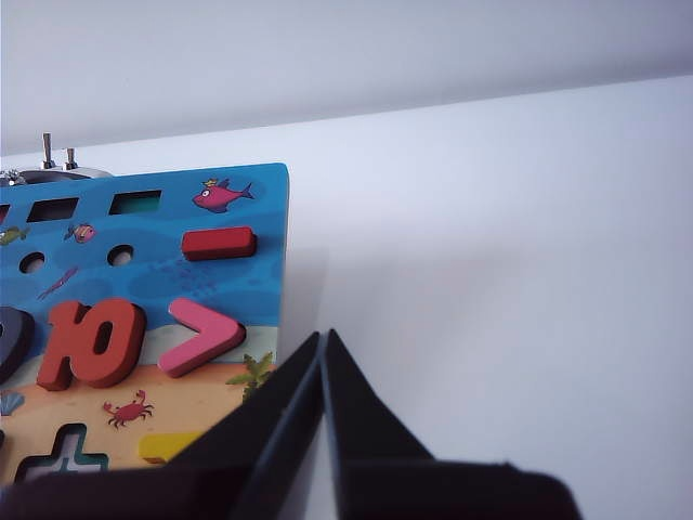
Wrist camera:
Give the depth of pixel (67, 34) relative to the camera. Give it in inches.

20.0 in

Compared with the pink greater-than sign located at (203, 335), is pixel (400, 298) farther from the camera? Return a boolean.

true

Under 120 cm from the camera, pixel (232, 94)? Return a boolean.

true

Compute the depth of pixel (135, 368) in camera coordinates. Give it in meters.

0.209 m

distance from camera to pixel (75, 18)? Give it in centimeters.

49.8 cm

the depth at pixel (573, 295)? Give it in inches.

11.0 in

